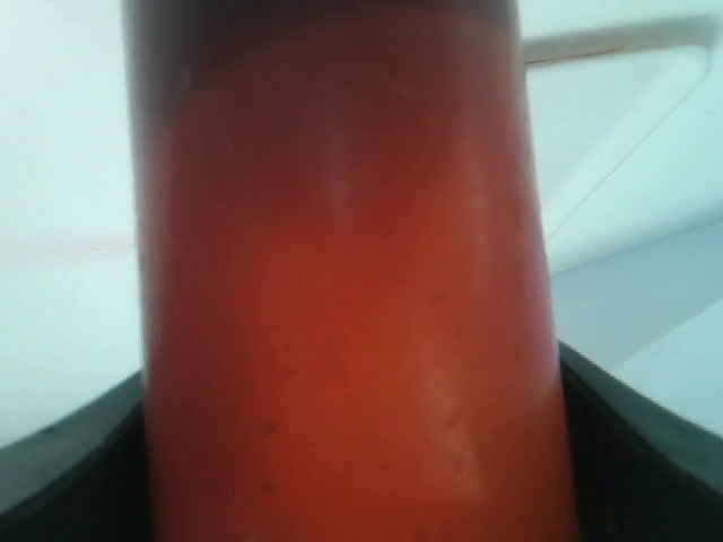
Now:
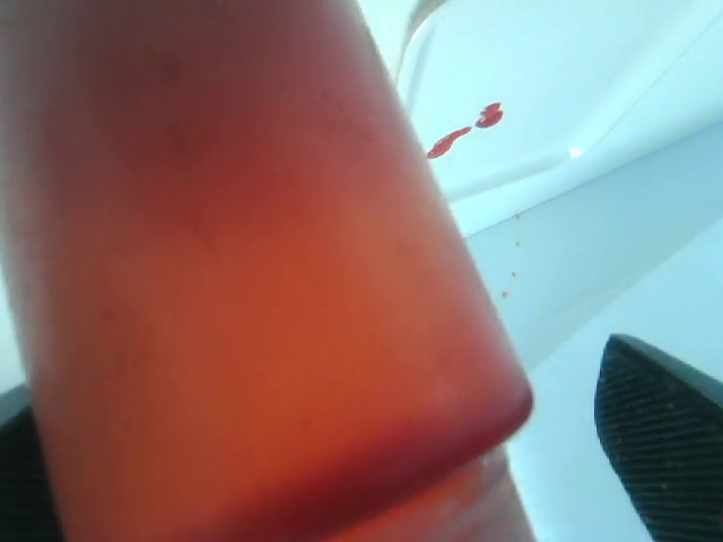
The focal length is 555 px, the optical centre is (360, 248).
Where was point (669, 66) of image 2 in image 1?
[613, 171]
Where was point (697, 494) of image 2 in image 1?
on the gripper
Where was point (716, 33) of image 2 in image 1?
[660, 144]
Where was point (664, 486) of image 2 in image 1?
on the gripper
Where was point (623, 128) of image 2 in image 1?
[578, 224]
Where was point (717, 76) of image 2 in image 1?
[672, 183]
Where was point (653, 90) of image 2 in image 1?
[602, 192]
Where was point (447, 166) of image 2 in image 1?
hidden
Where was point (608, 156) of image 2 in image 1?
[569, 249]
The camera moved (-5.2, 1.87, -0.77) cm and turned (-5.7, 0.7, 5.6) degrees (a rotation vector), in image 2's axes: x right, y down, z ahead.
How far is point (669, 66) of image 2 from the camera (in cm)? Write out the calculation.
In image 1: (613, 171)
Lens distortion: small
With the camera's turn undone = (613, 171) rotated by (5.7, -0.7, -5.6) degrees = (599, 90)
Disparity in x = 599 - 669 = -70 px
Pixels from centre = 599 - 360 = 239 px
Depth = (focal length * move right - pixels from centre * move ahead) / disparity = (555 * (-5.2) - 239 * (-0.77)) / (-70) = (-2886 - (-184.03)) / (-70) = -2701.97 / (-70) = 38.6 cm
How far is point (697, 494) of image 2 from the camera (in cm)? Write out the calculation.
In image 1: it moves with the camera, so can't triangulate
Depth ≈ 8.7 cm
